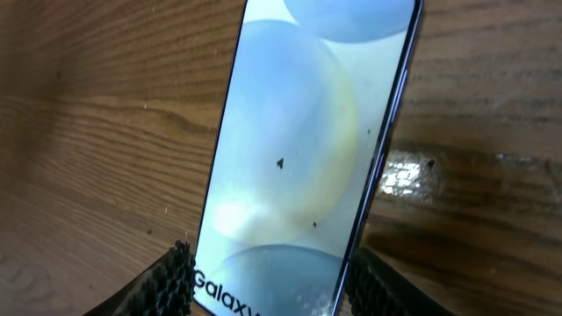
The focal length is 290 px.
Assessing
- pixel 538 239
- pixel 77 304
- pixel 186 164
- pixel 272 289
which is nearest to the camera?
pixel 538 239

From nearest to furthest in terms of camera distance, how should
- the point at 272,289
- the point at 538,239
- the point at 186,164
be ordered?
the point at 538,239, the point at 272,289, the point at 186,164

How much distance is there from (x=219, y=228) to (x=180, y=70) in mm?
90

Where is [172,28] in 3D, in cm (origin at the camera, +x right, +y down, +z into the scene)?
(-6.1, -7.4, 16.3)

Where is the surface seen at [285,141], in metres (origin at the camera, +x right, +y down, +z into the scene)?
(0.003, -0.006, 0.119)

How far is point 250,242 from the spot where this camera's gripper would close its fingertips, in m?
0.04

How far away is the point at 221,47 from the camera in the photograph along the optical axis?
0.475 ft

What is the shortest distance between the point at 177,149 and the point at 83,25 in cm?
13.6

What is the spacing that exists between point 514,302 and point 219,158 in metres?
0.12

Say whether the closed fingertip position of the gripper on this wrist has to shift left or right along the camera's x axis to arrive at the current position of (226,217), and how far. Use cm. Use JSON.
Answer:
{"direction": "left", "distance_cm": 2.4}

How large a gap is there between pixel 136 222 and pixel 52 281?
13.0cm

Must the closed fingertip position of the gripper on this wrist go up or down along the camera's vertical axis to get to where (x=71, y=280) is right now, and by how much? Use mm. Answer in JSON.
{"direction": "down", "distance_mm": 62}

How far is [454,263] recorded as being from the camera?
0.10m

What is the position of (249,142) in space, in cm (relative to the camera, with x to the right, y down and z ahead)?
(-1.3, -0.6, 12.9)

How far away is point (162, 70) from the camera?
0.17 meters

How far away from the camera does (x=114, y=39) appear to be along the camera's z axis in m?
0.19

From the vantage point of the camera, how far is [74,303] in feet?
0.72

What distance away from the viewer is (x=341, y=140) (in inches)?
4.24

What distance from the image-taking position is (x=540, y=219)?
0.282ft

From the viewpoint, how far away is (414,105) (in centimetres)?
10.3

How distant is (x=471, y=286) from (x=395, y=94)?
0.07m

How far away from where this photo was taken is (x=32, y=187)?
251 mm

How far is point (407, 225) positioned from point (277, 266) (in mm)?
55

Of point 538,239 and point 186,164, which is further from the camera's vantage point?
point 186,164

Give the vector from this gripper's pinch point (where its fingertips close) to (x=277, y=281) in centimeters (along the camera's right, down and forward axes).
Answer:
(0.0, 1.8, 2.6)

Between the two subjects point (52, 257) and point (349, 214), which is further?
point (52, 257)
